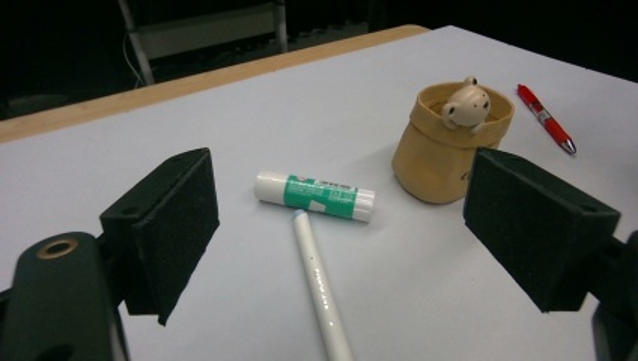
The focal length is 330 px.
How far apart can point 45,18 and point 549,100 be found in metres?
1.821

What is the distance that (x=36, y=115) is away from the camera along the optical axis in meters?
0.417

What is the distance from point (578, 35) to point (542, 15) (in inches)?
4.71

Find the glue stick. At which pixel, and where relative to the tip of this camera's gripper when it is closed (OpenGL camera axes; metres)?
[313,196], offset (-0.014, -0.010, -0.145)

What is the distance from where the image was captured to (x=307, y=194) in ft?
0.845

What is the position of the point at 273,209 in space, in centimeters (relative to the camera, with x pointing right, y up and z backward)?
(-3.8, -2.4, -27.3)

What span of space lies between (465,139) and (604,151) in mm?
216

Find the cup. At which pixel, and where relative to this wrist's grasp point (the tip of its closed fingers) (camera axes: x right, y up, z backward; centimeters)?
(443, 151), offset (8.3, 2.4, -13.3)

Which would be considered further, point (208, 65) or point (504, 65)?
point (208, 65)

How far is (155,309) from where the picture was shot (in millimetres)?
73

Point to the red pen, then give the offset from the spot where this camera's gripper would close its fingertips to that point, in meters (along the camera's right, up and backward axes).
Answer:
[546,118], offset (0.249, 0.073, -0.256)

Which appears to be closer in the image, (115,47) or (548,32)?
(548,32)

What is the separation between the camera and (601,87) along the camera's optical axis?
0.439 m

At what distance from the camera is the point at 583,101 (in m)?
0.412

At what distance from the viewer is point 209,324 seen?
0.658 feet

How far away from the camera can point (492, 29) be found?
3.476 ft

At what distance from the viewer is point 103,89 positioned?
5.244 feet

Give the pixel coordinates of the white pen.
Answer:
[322,289]

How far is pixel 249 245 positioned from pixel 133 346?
93 millimetres

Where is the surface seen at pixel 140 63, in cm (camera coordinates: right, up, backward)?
(-82.7, 54.3, -150.7)

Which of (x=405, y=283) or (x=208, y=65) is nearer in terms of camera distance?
(x=405, y=283)
